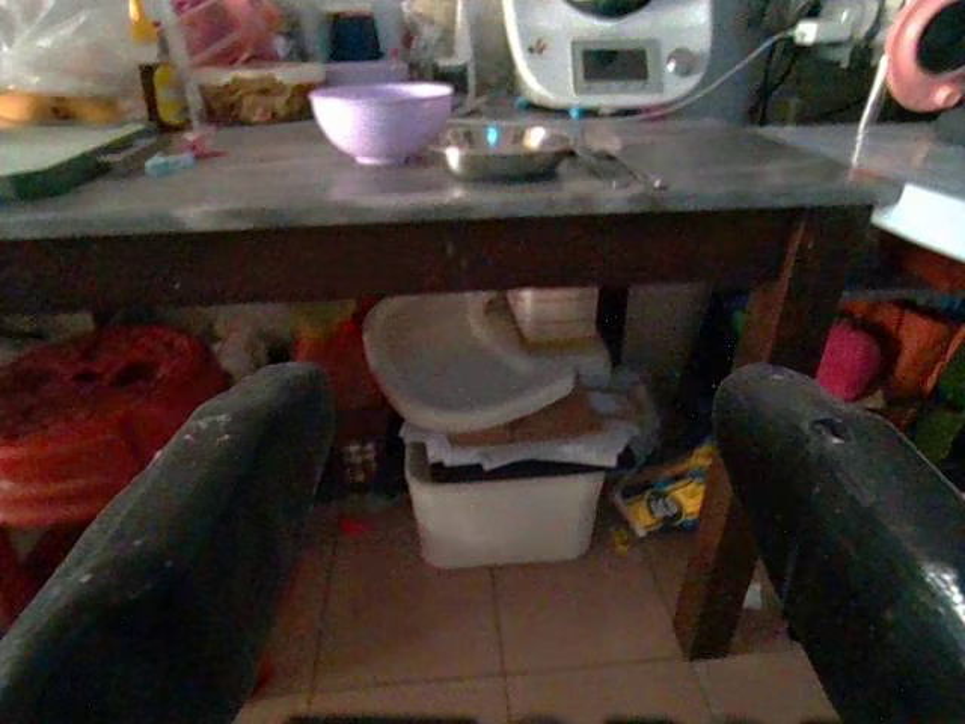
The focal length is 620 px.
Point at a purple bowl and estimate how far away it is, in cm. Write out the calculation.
Position in the image: (383, 121)
Endpoints: (322, 128), (445, 120)
Apparent span = sqrt((445 - 322)^2 + (128 - 120)^2) = 123 px
Physical span: about 11.3 cm
Depth = focal length * physical span / apparent span = 620 * 11.3 / 123 = 57.0 cm
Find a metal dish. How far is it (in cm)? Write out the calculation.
Position in the image: (471, 157)
Endpoints: (438, 152), (572, 152)
Apparent span = 572 - 438 = 134 px
Physical span: about 11.4 cm
Depth = focal length * physical span / apparent span = 620 * 11.4 / 134 = 52.7 cm
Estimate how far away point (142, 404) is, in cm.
67.9
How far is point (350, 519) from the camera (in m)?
1.112
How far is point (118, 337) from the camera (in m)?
0.838
